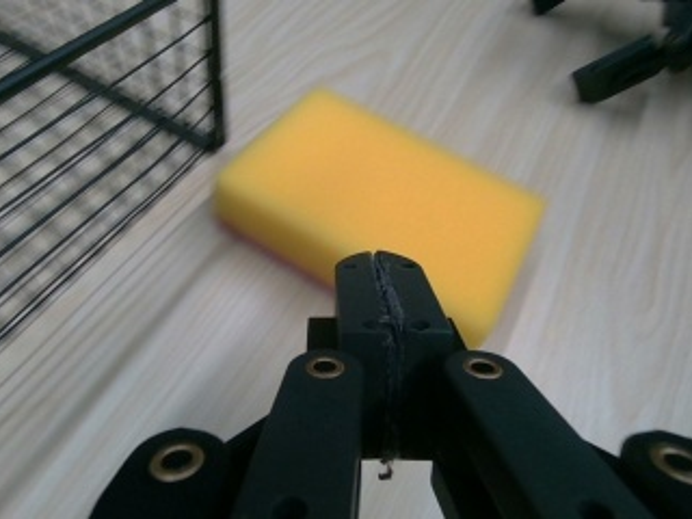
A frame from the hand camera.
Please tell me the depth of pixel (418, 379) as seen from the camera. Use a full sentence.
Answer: Pixel (418, 379) is at a depth of 0.077 m.
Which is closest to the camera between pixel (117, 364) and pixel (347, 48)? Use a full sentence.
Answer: The nearer to the camera, of pixel (117, 364) and pixel (347, 48), is pixel (117, 364).
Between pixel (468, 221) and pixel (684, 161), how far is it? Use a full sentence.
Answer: Between pixel (684, 161) and pixel (468, 221), the distance is 0.174 m.
